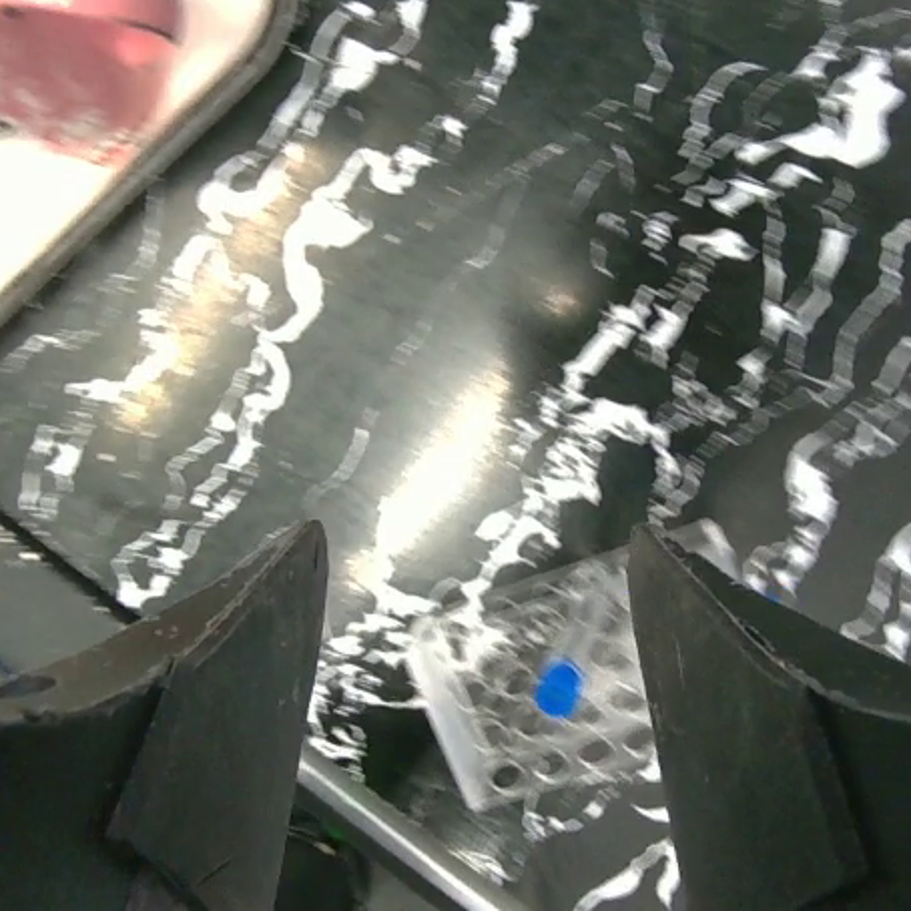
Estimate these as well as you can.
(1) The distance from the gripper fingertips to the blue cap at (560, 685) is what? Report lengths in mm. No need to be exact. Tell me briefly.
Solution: 120 millimeters, roughly.
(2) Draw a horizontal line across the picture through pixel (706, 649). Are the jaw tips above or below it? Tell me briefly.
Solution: In the picture, the jaw tips are above pixel (706, 649).
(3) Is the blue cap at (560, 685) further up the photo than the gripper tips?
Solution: No.
